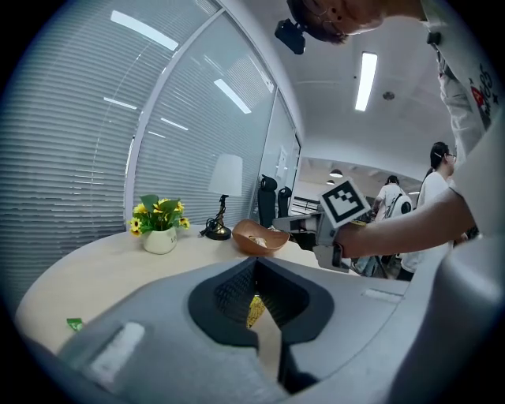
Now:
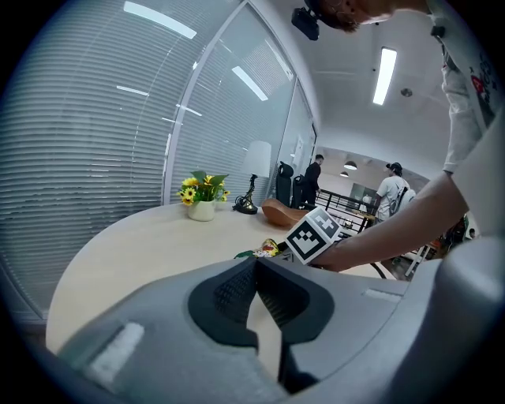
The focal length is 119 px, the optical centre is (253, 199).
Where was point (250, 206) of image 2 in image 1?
[222, 230]
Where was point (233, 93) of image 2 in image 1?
[204, 103]
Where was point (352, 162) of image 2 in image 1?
[337, 170]
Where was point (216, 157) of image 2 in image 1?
[185, 174]
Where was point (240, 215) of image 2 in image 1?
[208, 242]
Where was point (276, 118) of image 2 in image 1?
[256, 130]
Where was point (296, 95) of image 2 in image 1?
[277, 106]
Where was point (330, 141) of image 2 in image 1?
[314, 151]
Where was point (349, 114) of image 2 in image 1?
[333, 124]
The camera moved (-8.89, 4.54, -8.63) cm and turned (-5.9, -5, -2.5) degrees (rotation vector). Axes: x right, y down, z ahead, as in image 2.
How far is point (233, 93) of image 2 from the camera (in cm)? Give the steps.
Match in image 1: (204, 103)
Lens distortion: too large to triangulate
Estimated depth: about 61.9 cm
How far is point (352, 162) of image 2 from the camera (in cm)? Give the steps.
Match in image 1: (337, 170)
Lens distortion: too large to triangulate
Estimated depth: about 293.4 cm
